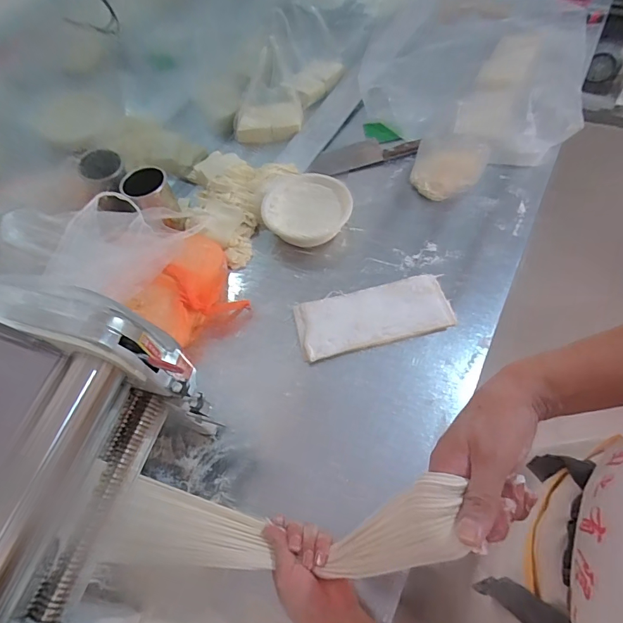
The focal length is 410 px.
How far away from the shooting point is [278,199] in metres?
0.956

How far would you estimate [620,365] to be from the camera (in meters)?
0.357

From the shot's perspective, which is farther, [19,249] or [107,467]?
[19,249]

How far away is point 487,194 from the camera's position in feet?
3.228

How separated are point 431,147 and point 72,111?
112.0 centimetres

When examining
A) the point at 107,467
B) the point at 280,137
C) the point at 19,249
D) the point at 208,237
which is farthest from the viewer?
the point at 280,137

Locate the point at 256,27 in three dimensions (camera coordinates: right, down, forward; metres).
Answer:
(-0.150, -0.779, 1.137)

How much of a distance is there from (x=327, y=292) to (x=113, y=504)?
540 mm

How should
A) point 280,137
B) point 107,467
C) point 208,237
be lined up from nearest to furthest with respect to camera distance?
1. point 107,467
2. point 208,237
3. point 280,137

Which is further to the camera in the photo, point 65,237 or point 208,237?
point 208,237

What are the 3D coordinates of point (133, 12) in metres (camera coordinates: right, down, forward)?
(-0.503, -0.843, 1.169)

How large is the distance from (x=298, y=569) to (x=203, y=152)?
97.6cm

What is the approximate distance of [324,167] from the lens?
1.069m

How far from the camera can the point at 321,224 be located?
0.944 meters

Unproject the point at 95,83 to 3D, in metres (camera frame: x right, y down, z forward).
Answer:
(-0.669, -0.706, 1.279)

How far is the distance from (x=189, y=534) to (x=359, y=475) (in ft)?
0.903

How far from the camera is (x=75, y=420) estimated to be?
1.478 feet

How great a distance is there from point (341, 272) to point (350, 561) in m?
0.563

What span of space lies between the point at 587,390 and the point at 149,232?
72.4 cm

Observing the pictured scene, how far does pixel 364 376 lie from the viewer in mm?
750

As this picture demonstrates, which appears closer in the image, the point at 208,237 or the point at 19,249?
the point at 19,249

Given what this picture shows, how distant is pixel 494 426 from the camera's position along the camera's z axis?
0.333m

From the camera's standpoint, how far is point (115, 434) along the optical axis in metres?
0.511
